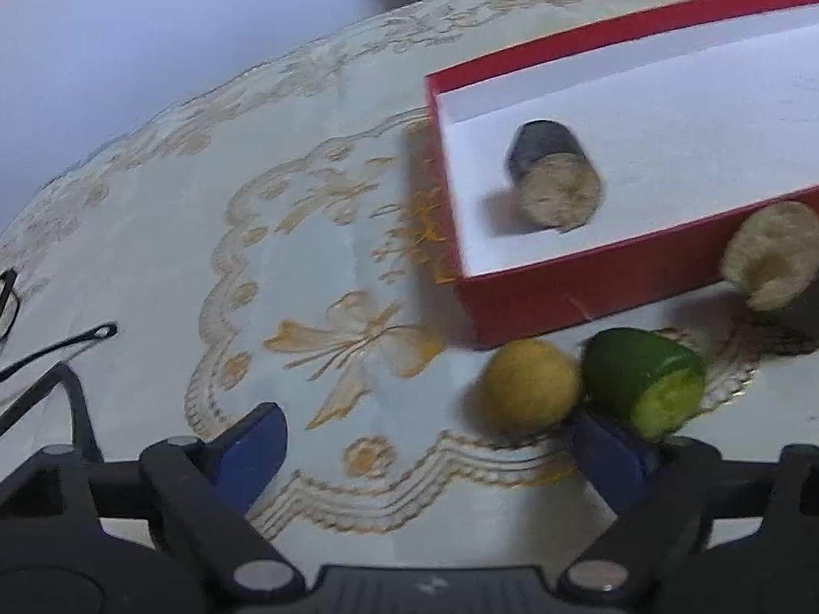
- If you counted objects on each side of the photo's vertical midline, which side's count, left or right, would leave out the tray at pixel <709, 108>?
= left
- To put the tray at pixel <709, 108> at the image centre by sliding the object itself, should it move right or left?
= left
